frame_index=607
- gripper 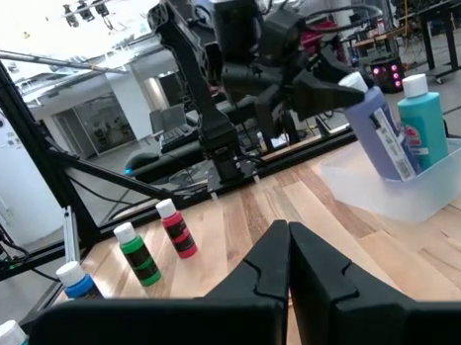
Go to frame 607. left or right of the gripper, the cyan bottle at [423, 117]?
Right
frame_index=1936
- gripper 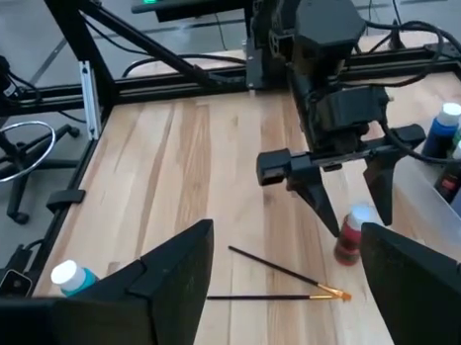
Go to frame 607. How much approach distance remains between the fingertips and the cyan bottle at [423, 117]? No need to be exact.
292 mm
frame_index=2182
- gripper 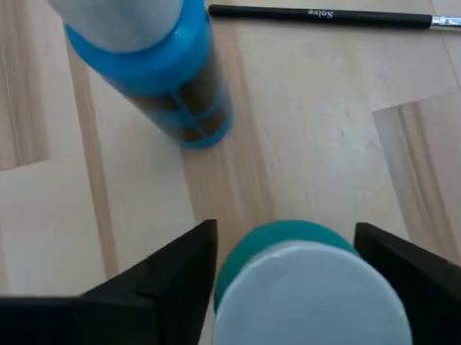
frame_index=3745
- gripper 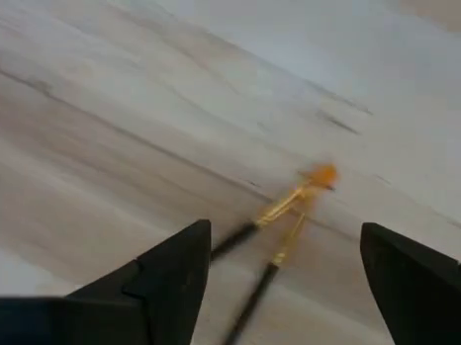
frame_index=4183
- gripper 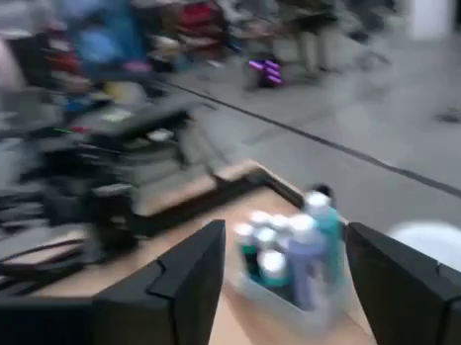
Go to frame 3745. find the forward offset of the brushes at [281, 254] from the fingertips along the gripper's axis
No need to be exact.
29 mm
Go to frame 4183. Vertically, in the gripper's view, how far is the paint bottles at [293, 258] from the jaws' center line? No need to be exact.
Down: 161 mm
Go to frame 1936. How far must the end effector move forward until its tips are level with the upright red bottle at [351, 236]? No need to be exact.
227 mm
